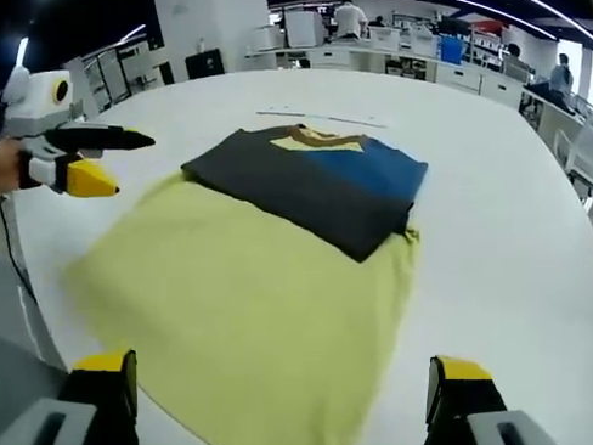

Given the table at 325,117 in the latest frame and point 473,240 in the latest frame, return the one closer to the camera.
point 473,240 in the latest frame
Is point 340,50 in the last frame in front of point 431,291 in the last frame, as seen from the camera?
no
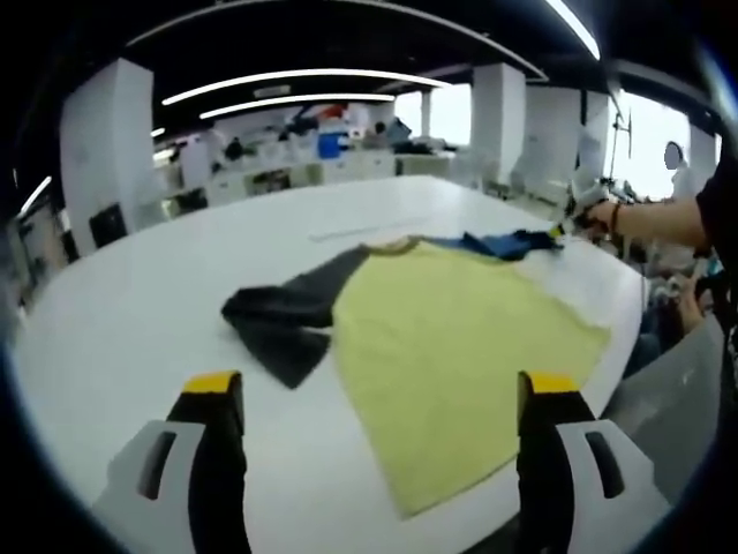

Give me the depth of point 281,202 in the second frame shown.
around 81.7 centimeters
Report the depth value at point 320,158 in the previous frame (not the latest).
around 34.7 centimeters
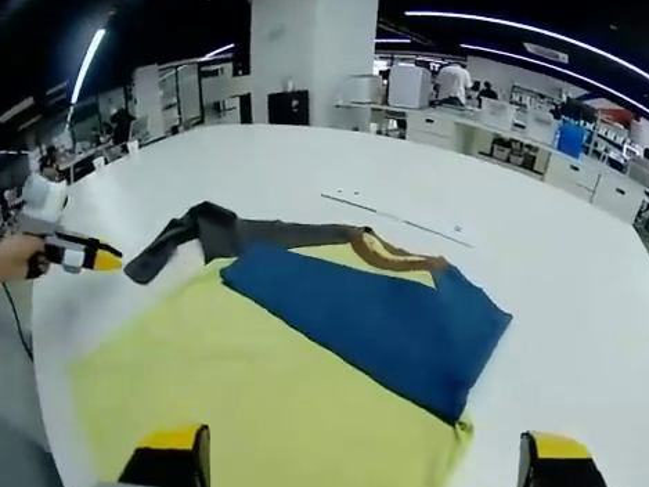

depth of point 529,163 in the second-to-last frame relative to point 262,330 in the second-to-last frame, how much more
around 347.9 centimeters
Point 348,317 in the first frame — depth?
around 18.0 centimeters
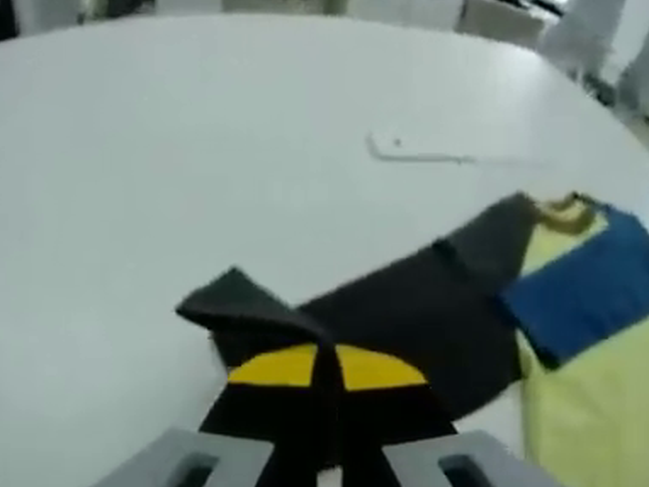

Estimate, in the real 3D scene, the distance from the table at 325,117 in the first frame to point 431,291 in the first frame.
around 40.5 centimeters
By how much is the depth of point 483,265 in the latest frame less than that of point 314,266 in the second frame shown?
13.3 centimeters
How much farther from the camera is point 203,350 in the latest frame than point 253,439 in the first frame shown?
10.4 centimeters
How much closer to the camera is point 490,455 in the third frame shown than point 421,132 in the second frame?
508.9 centimeters
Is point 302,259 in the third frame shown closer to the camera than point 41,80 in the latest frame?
yes
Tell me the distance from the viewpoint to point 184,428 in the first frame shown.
around 12.0 centimeters
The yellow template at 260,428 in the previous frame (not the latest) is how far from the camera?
around 18.4 centimeters
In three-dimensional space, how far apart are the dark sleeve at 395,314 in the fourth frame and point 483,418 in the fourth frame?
around 10.0 centimeters
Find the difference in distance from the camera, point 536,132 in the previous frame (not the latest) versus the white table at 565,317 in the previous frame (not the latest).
around 140.9 centimeters
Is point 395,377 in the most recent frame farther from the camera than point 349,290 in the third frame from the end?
no
